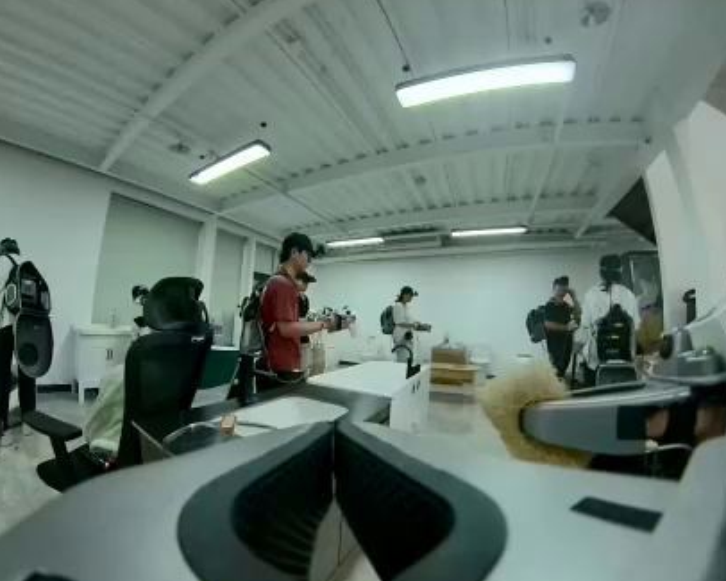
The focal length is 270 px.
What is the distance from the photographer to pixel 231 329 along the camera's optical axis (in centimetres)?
461.2

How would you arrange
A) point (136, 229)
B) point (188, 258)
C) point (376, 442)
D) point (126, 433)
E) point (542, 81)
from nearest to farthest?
point (376, 442) < point (126, 433) < point (542, 81) < point (136, 229) < point (188, 258)

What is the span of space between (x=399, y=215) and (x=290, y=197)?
1812mm

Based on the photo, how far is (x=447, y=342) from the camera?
4746 mm

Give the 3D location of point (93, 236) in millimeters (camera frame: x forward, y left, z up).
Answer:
(2405, 3353, 682)

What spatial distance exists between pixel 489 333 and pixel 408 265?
75.65 inches

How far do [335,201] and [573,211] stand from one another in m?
3.489

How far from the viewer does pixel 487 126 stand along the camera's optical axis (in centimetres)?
226.2

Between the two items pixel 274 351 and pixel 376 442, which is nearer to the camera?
pixel 376 442

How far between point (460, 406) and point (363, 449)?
12.369ft

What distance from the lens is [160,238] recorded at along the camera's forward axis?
132.81 inches

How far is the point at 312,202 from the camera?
13.348 feet

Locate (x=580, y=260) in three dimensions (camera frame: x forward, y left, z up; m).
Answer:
(4.158, -3.868, 0.526)

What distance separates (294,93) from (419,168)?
1.737 m

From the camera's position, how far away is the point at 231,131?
91.34 inches

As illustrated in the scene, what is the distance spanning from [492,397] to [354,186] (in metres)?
3.714

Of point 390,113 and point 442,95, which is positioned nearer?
point 442,95

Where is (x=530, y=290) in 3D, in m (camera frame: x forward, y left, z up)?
(4.412, -2.940, -0.004)

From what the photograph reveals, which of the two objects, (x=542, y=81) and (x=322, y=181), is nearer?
(x=542, y=81)

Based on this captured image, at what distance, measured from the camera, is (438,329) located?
4.821 m

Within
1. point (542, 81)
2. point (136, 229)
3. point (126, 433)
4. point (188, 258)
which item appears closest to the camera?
point (126, 433)

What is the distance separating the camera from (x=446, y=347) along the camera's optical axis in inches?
172.01

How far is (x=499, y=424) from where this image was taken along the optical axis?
0.548 feet
